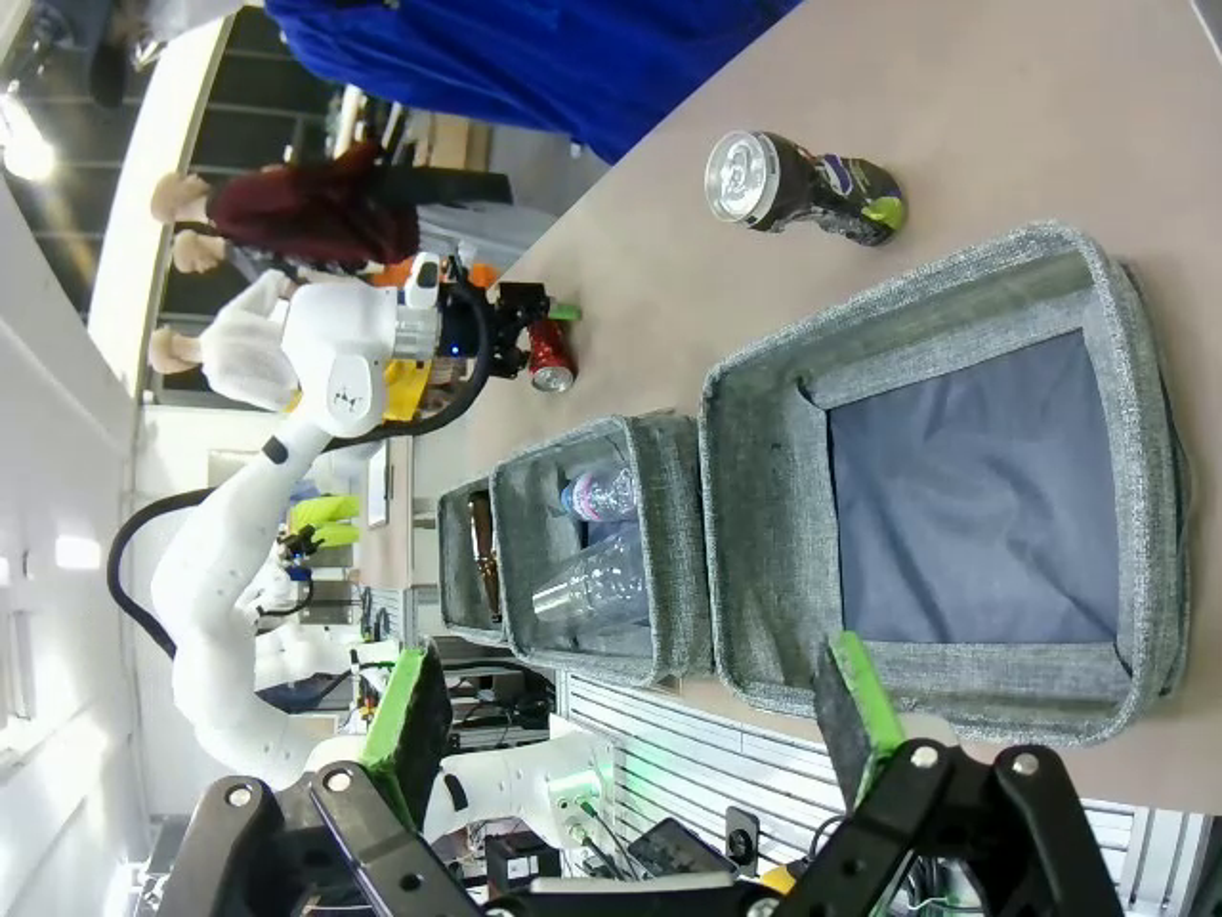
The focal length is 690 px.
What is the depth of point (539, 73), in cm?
66.8
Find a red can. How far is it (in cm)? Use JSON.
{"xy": [554, 371], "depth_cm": 84.0}
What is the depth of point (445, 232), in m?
2.29
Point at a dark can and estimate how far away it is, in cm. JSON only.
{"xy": [766, 182], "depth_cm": 34.9}
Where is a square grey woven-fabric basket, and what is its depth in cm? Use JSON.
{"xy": [1041, 281], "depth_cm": 29.2}
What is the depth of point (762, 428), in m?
0.48
